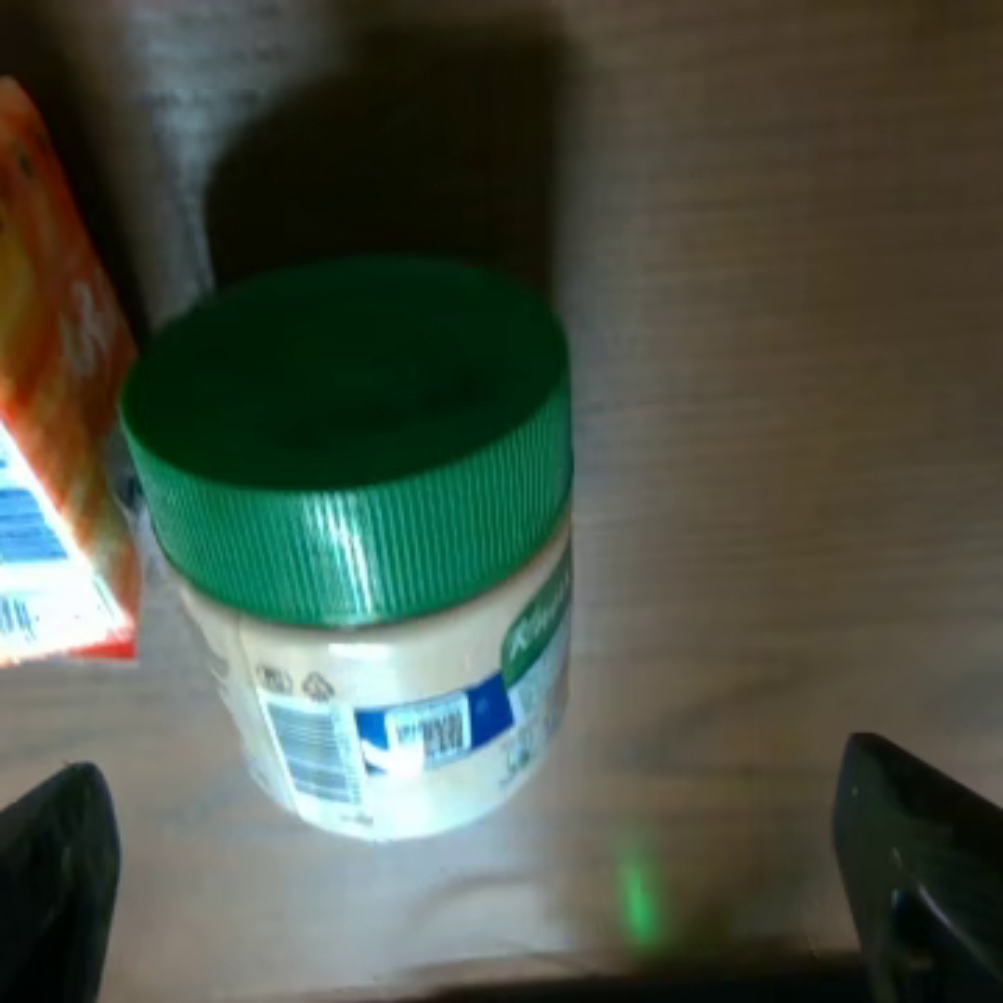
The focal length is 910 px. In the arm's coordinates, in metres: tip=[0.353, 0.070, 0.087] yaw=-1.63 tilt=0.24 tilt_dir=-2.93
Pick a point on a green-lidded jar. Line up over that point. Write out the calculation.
Green-lidded jar: at (346, 399)
Going straight down, the gripper lands at: (437, 598)
Gap right in the picture: about -0.011 m
Gap up in the picture: about 0.020 m
Picture right, in the arm's axes = (cos(yaw), sin(yaw)) = (cos(-1.63), sin(-1.63)) = (-0.059, -0.998)
Picture up, in the arm's axes = (-sin(yaw), cos(yaw)) = (0.998, -0.059)
Move = gap right * picture right + gap up * picture up = -0.011 * (-0.059, -0.998) + 0.020 * (0.998, -0.059) = (0.021, 0.010) m
New position = tip + move = (0.353, 0.070) + (0.021, 0.010) = (0.374, 0.080) m
Distance to move = sqrt(0.021^2 + 0.010^2) = 0.023 m
Already lined up (within 0.02 m)? 0.023 >= 0.02, so no
